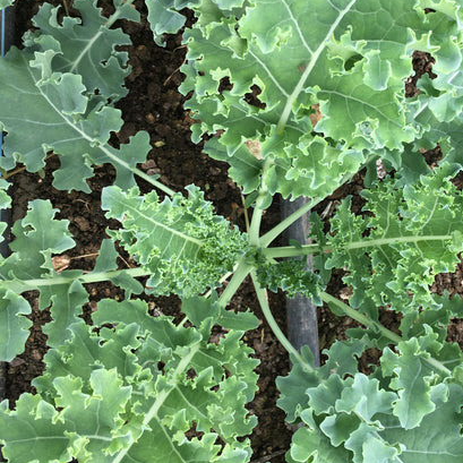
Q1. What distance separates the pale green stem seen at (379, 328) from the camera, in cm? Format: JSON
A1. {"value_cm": 54.4}

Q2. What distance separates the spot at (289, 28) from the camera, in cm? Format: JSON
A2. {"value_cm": 43.1}

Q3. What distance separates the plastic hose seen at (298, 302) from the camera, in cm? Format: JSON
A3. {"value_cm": 59.6}

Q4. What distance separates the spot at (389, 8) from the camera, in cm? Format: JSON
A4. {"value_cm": 42.9}

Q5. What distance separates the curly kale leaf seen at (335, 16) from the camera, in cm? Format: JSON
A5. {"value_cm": 43.5}

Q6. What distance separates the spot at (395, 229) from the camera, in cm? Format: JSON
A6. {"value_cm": 50.8}

